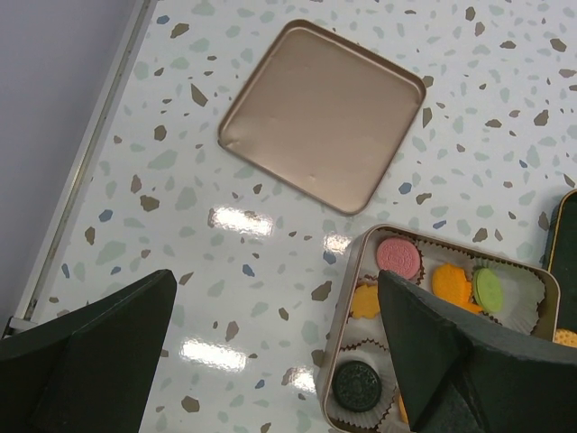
In the direction the gripper is pointing, how far off is the matte tan metal tin at column 321, row 116? [mm]
Looking down the gripper's axis, the fingertips are behind the matte tan metal tin at column 321, row 116 by 275 mm.
How far in the gripper's pointing direction does the pink cookie at column 398, row 254 lie beyond the fingertips? [mm]
The along-axis distance from the fingertips to the pink cookie at column 398, row 254 works out to 124 mm.
Side offset from my fingertips to the pink cookie at column 398, row 254? [mm]
The lateral offset of the pink cookie at column 398, row 254 from the gripper fingertips is 112 mm to the right.
Identify whether the matte tan metal tin at column 321, row 116 is left or right of the gripper in the image.
Relative to my fingers, the matte tan metal tin at column 321, row 116 is on my right.
